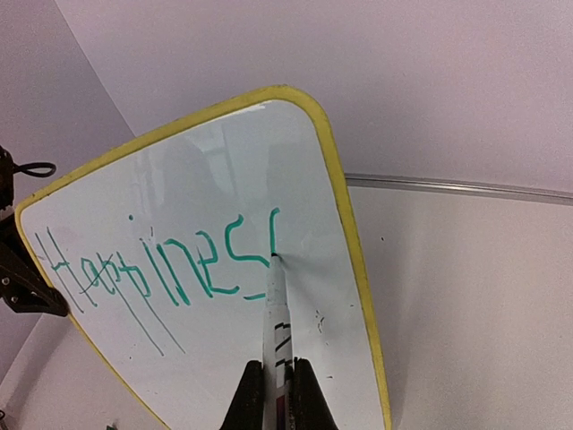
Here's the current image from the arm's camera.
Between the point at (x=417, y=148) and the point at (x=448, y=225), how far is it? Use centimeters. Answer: ~13.9 centimeters
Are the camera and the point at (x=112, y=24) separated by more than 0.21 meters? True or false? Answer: true
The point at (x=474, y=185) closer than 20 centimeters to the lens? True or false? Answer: false
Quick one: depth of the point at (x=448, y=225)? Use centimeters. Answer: It's about 38.3 centimeters away.
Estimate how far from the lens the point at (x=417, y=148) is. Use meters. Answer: Around 0.451 meters.
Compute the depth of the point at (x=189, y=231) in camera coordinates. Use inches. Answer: The camera is 5.4 inches from the point at (x=189, y=231).
